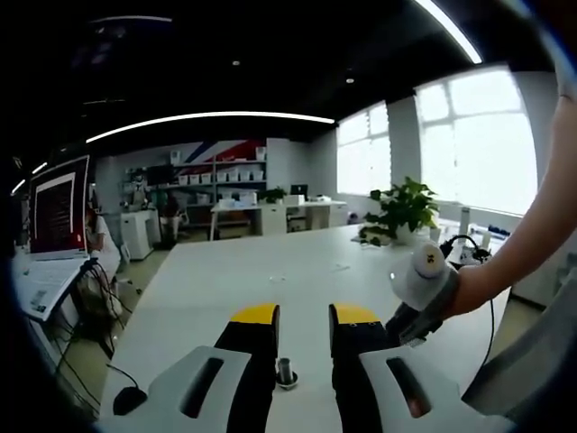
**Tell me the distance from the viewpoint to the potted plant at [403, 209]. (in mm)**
881

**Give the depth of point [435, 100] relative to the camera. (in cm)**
192

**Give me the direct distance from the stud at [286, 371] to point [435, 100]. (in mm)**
3347

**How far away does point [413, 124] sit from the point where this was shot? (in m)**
2.40

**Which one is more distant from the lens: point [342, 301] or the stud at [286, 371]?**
point [342, 301]

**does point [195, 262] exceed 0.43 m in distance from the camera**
Yes

